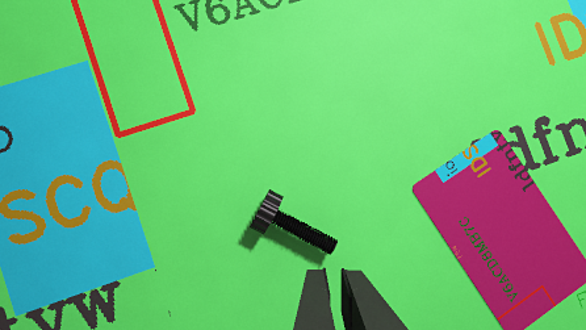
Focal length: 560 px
(1) From where this photo was taken, how far away is the bolt at (291, 224)? Roughly is fine. Reply in plain English.
Solution: It's about 10 inches away.
(2) Estimate how far from the lens the card at (503, 232) is. Roughly is fine. Reply in plain English.
Solution: The camera is 11 inches from the card at (503, 232).
(3) At what distance from the camera does the surface at (217, 179) appear? Roughly is fine. Reply in plain English.
Solution: Roughly 10 inches from the viewpoint.
(4) Tell me the distance between the card at (503, 232) and the bolt at (291, 224). Roughly is fine. Reply in plain English.
Solution: That's roughly 4 inches.
(5) How far away does the surface at (11, 287) sit from the point where this was shot? Roughly is fine. Reply in plain English.
Solution: Around 10 inches.
(6) Estimate the camera's range to the surface at (314, 213). Roughly is fine. Reply in plain English.
Solution: 10 inches, roughly.
